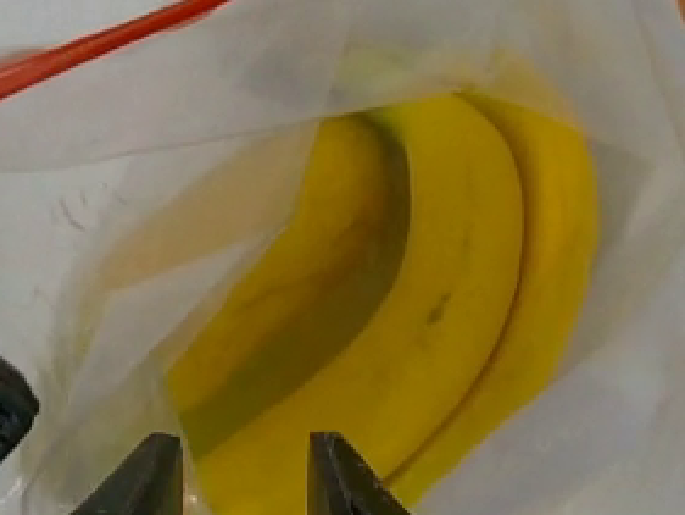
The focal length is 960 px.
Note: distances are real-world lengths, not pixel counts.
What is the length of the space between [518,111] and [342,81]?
2.37 inches

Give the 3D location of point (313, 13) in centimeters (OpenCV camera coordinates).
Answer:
(-1.0, -7.7, 30.7)

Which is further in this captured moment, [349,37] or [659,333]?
[349,37]

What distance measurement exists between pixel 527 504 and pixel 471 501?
1.7 cm

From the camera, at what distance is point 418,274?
254 millimetres

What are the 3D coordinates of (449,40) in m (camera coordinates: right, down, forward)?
(0.031, -0.064, 0.292)

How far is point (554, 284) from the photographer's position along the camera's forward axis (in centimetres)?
25.7

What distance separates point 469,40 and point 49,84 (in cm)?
15.1

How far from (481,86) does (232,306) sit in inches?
3.81

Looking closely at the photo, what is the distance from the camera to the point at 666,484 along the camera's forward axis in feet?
0.884

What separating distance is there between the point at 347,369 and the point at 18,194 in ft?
0.516

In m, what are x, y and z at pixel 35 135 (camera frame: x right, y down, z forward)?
(-0.112, -0.044, 0.343)

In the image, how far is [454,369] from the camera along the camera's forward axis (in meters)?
0.254

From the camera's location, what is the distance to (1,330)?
34.5 centimetres

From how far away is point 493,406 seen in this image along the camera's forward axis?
0.863 feet

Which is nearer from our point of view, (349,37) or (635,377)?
(635,377)

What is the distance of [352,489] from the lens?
11.4cm

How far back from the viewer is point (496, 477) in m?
0.285

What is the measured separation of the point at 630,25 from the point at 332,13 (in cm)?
8.9

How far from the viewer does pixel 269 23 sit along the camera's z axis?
1.026ft
